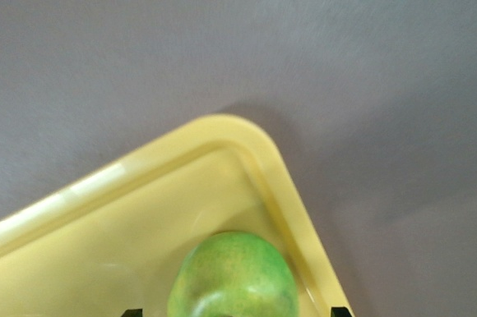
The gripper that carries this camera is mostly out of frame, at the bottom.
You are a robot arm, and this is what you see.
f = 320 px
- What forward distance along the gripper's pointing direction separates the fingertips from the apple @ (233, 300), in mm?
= 11
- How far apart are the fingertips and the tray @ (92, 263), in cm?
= 13.1
